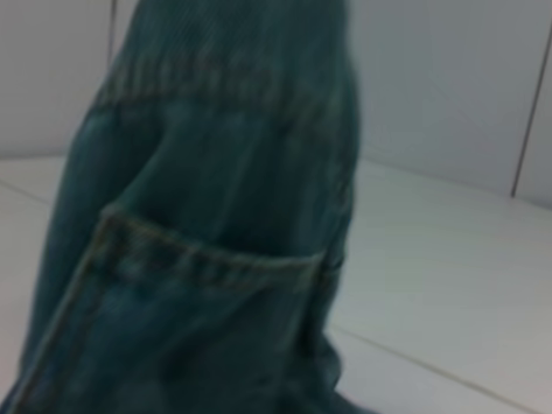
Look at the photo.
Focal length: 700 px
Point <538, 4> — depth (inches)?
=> Close to 37.3 inches.
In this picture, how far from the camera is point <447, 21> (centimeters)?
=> I'd say 102.8 centimeters.
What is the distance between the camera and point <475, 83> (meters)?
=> It's roughly 1.013 meters from the lens.
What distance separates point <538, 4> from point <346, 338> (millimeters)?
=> Just about 678 millimeters.
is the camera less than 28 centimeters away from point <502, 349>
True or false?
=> false
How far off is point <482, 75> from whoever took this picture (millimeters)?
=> Estimated at 1005 millimeters.
